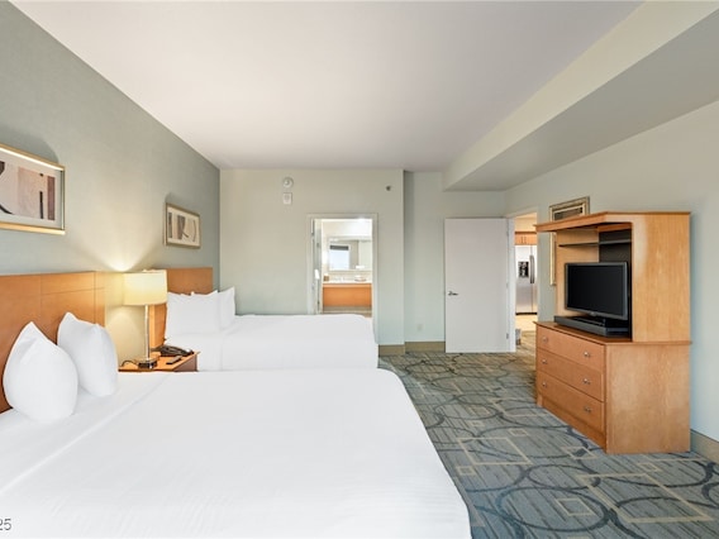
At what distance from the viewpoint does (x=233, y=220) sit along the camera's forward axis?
219 inches

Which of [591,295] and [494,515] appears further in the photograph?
[591,295]

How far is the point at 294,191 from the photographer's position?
5608 millimetres

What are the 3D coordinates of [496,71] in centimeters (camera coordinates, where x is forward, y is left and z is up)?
(281, -100, 146)

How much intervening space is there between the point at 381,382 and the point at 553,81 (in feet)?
8.56

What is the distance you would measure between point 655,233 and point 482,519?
234cm

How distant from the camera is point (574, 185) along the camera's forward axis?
14.2 feet

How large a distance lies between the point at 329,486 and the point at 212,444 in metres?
0.54

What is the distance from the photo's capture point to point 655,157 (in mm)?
3234

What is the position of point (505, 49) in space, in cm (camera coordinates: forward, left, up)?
(252, -96, 145)

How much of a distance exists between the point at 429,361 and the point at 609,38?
4125 millimetres

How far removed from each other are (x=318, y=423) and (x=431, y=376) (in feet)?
10.8

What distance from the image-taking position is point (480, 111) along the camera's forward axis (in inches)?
140

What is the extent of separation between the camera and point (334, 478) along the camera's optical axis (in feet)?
3.98

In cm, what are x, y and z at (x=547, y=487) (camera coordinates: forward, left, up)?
(237, -115, -134)

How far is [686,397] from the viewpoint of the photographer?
112 inches

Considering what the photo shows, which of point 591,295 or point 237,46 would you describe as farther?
point 591,295

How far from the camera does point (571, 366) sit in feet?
10.6

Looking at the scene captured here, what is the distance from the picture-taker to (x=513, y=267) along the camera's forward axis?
5921mm

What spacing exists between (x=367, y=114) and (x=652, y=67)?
2100 mm

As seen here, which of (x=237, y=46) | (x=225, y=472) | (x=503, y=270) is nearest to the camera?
(x=225, y=472)

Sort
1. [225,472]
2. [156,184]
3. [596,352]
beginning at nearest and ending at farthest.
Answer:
[225,472] → [596,352] → [156,184]

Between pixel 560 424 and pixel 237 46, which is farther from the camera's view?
pixel 560 424
